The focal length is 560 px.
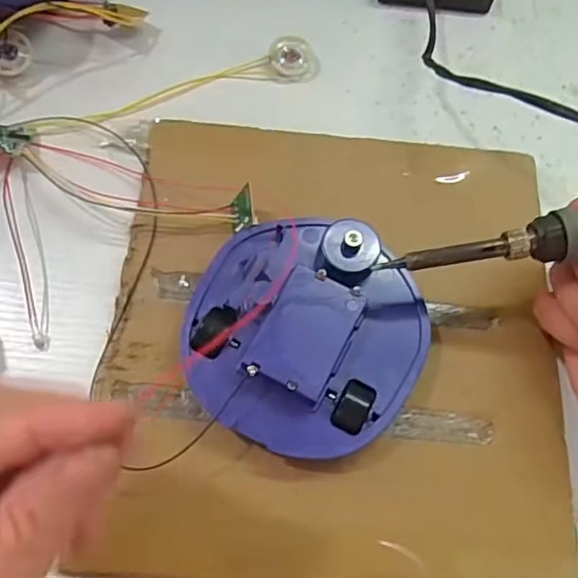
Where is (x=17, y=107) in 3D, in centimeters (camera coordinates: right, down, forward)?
(-15.3, -10.2, 31.7)

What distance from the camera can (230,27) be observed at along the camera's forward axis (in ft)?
1.150

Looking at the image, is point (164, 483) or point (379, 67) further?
point (379, 67)

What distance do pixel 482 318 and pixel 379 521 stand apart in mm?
110

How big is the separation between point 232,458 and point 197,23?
10.22 inches

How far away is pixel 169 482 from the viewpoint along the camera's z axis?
24.4cm

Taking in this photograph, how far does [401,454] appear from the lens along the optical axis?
0.256 metres

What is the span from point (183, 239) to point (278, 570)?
0.526 ft

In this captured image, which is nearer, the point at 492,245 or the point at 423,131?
the point at 492,245

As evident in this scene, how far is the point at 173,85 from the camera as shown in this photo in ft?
1.087

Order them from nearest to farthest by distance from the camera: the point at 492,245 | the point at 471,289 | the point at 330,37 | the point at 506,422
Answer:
the point at 492,245, the point at 506,422, the point at 471,289, the point at 330,37

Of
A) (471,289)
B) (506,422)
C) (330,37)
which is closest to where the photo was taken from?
(506,422)

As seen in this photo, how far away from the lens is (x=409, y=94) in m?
0.337

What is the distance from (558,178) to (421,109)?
0.087 meters

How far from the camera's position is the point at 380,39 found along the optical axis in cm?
35.1

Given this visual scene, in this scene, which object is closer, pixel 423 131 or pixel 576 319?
pixel 576 319

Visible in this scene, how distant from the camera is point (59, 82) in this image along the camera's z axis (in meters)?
0.325

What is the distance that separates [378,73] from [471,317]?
0.161 meters

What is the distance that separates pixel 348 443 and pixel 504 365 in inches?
3.47

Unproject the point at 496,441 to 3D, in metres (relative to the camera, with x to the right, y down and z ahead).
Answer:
(0.095, 0.071, 0.260)

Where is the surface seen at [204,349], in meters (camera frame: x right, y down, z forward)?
(-0.038, 0.027, 0.253)

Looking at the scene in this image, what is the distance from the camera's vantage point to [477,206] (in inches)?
11.61

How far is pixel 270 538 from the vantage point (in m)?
0.244
